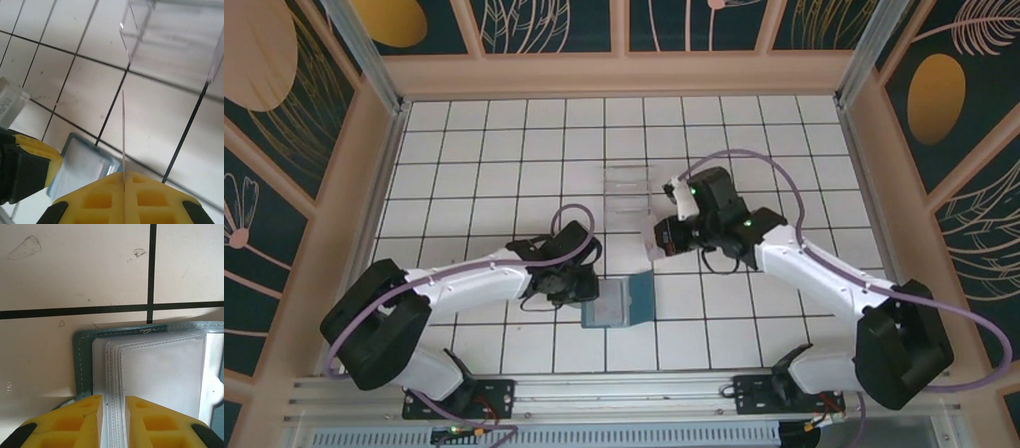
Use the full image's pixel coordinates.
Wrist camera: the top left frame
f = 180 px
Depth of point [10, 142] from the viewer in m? about 0.217 m
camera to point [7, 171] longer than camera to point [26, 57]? no
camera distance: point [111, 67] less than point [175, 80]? no
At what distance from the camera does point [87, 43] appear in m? about 0.288 m
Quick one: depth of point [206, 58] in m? about 0.196 m
